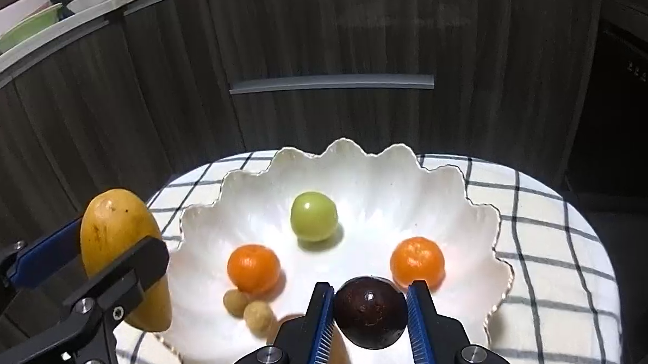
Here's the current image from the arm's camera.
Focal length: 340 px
Ranked by vertical place in the image, with rank 1 nearest the top edge, which of the green fruit at pixel x=314, y=215 or the glossy purple ball has the higher-numbered rank?
the glossy purple ball

If a point cloud filter discards everything nearer than a cutoff distance, which of the glossy purple ball or the green fruit at pixel x=314, y=215 could survive while the other is cut?
the green fruit

Which would a tape measure from the camera show a smaller reading for, the glossy purple ball or the green fruit at pixel x=314, y=215?
the glossy purple ball

If y increases upward from the bottom of the image, is the y of the green fruit at pixel x=314, y=215 minus the y of the glossy purple ball positive or negative?
positive

